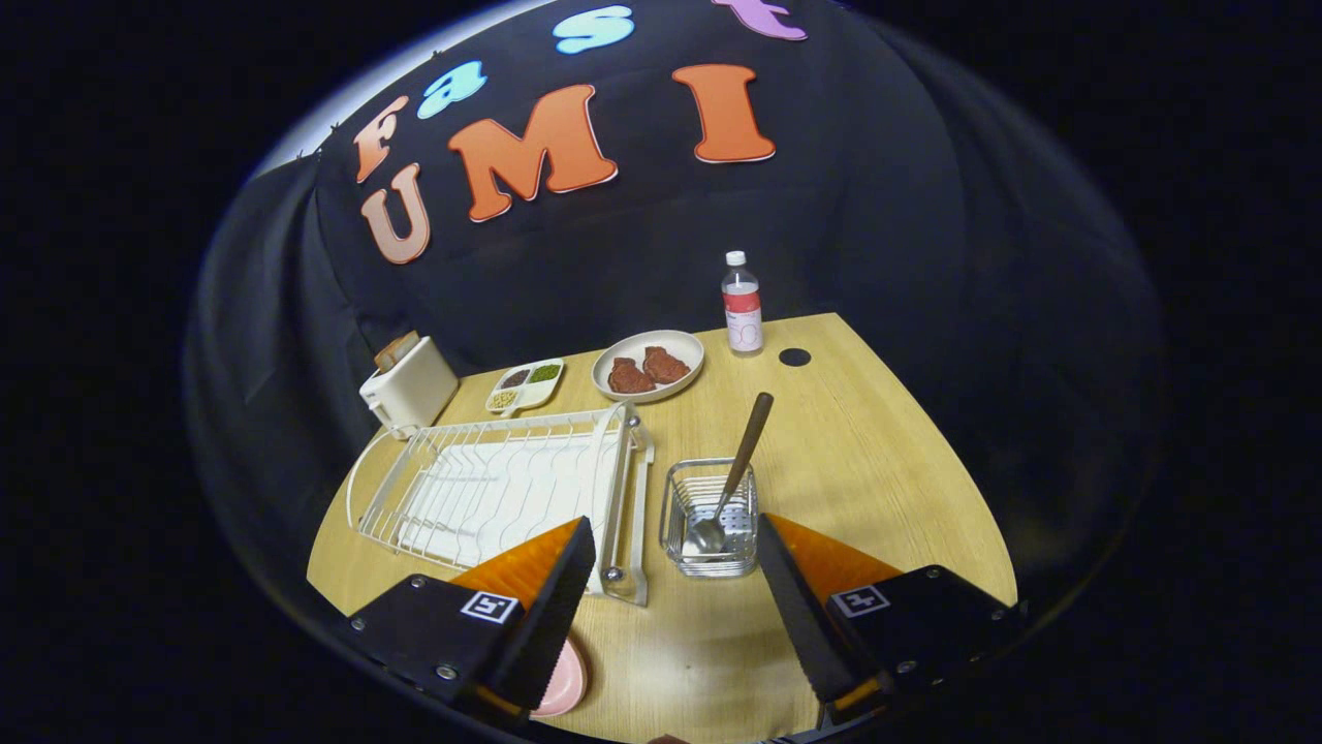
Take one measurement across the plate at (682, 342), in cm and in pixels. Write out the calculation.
True span: about 19.7 cm
Opposite edges: (593, 380), (703, 353)
Apparent span = sqrt((703 - 593)^2 + (380 - 353)^2) = 113 px
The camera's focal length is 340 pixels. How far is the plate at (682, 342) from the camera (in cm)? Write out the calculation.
Distance = focal length * true span / apparent span = 340 * 19.7 / 113 = 59.3 cm
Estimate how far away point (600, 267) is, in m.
0.648
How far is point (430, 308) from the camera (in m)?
0.730
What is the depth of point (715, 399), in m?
0.481
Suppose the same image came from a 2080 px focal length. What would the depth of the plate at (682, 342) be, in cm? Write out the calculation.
Distance = focal length * true span / apparent span = 2080 * 19.7 / 113 = 362.6 cm
